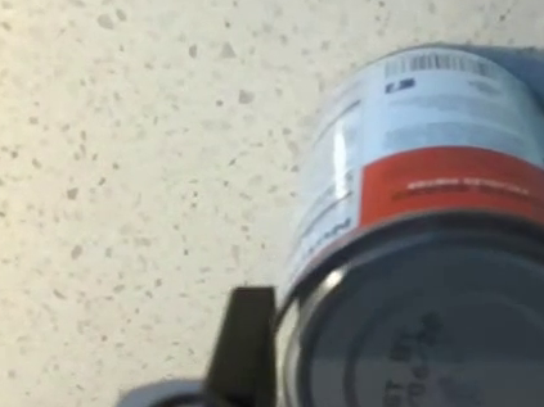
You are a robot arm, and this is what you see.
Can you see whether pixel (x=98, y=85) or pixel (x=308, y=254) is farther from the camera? Pixel (x=98, y=85)
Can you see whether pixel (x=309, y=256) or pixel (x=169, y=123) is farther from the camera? Pixel (x=169, y=123)
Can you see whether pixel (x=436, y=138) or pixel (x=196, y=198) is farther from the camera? Pixel (x=196, y=198)
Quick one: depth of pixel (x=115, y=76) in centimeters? 27.1 cm
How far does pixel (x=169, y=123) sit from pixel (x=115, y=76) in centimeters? 2.0 cm
